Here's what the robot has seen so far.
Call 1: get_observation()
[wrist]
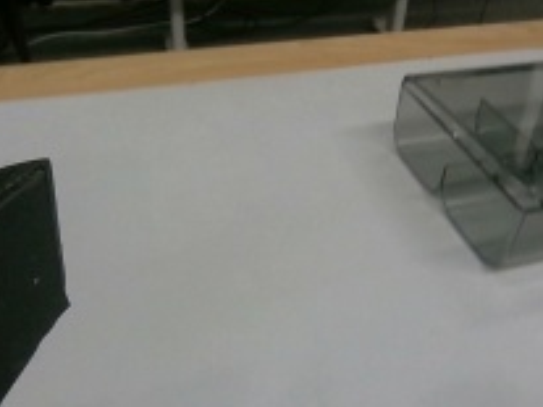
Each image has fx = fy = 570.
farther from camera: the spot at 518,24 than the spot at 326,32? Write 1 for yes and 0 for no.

0

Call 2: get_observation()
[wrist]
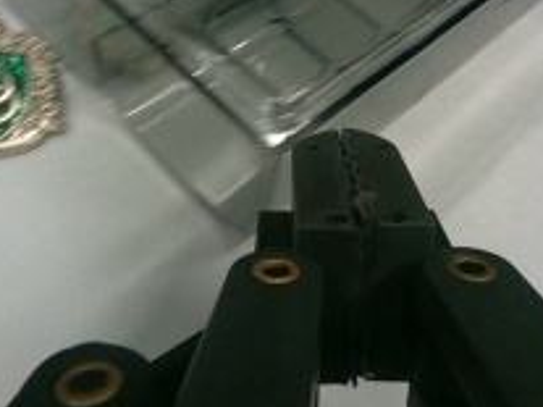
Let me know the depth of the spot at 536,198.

Roughly 6.4 inches.

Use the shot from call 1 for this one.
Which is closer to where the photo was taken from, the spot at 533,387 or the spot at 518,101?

The spot at 533,387.

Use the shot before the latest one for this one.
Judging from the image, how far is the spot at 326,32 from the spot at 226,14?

Roughly 15.2 inches.

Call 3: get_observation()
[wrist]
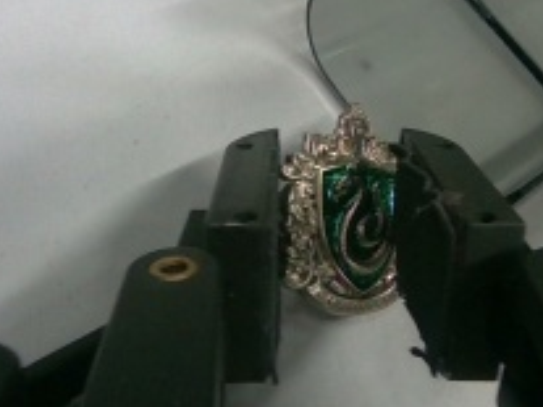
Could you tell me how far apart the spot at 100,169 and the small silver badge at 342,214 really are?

Roughly 1.9 inches.

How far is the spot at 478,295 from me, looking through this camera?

Roughly 2.8 inches.

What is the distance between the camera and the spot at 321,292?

Roughly 3.7 inches.

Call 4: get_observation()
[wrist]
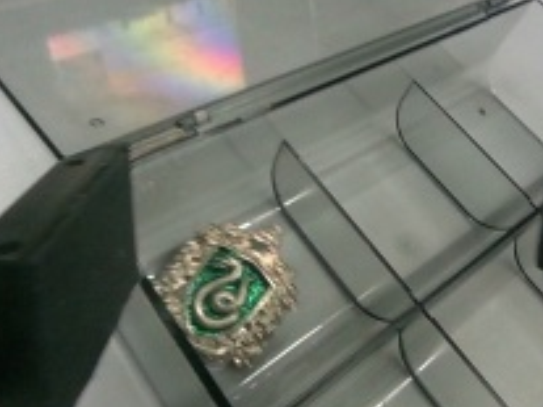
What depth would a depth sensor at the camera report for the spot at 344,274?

Roughly 6.9 inches.

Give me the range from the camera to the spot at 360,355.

Roughly 6.0 inches.

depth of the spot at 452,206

Roughly 7.9 inches.

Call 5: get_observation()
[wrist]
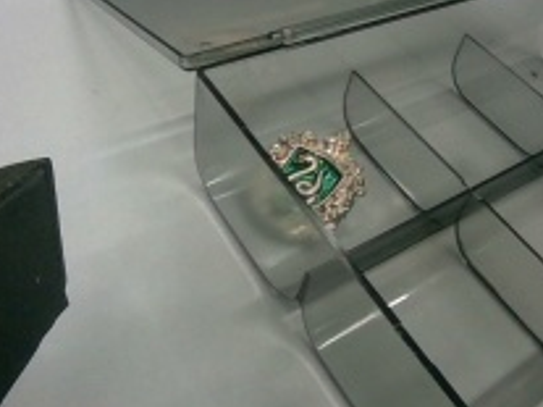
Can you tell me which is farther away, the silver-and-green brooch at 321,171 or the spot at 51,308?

The silver-and-green brooch at 321,171.

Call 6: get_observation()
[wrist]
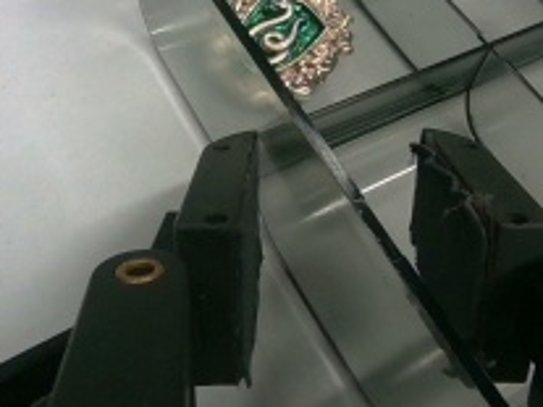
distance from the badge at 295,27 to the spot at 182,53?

Roughly 1.2 inches.

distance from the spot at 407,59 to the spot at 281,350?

Roughly 3.4 inches.

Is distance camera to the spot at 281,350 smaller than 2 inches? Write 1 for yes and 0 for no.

0

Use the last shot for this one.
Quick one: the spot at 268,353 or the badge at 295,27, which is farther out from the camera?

The badge at 295,27.

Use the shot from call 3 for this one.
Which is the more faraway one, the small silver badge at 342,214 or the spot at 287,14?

The spot at 287,14.

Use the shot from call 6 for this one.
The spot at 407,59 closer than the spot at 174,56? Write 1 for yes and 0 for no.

0

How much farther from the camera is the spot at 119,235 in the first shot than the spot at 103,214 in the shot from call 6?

6.7 inches.

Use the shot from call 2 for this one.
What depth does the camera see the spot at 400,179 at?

Roughly 3.5 inches.

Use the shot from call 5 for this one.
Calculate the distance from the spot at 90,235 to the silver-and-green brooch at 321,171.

Roughly 2.9 inches.

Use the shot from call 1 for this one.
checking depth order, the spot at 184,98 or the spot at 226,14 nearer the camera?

The spot at 184,98.

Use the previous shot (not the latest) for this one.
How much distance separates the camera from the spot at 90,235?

Roughly 6.7 inches.

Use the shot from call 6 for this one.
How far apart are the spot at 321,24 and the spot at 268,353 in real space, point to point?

Roughly 3.0 inches.

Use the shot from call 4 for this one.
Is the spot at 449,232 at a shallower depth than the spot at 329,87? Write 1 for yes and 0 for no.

0

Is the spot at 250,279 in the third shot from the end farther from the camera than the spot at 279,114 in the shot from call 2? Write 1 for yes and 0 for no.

1

